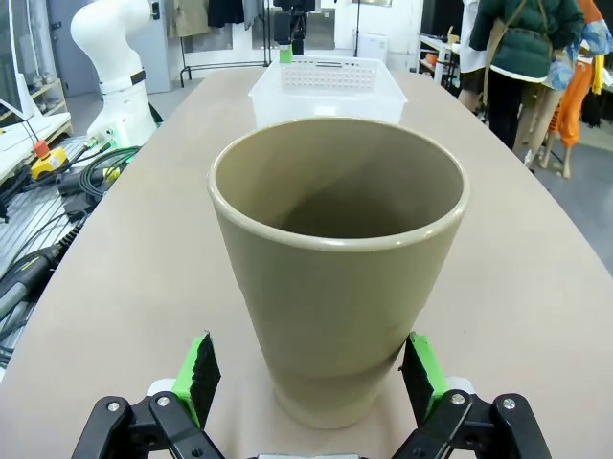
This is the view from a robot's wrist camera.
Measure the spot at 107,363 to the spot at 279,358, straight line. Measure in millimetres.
169 mm
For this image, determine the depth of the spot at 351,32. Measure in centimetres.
319.3 cm
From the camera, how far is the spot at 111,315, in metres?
0.250 m
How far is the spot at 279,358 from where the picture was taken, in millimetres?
128 mm
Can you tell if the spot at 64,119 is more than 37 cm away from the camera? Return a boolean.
true
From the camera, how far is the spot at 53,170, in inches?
25.0 in
